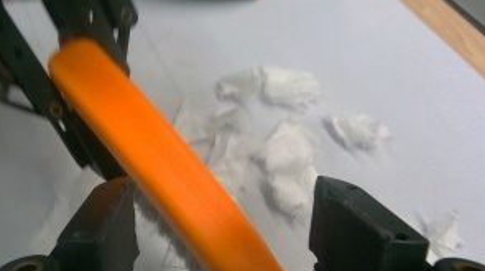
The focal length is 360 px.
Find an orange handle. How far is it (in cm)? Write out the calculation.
Location: (173, 179)
Endpoints: (194, 255), (241, 210)
Apparent span = √((241 − 194)² + (255 − 210)²) = 65 px
True span ≈ 1.7 cm
Depth = focal length × true span / apparent span = 360 × 1.7 / 65 = 9.4 cm
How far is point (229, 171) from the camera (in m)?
0.261
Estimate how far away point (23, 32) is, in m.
0.305
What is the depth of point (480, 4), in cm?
56.2
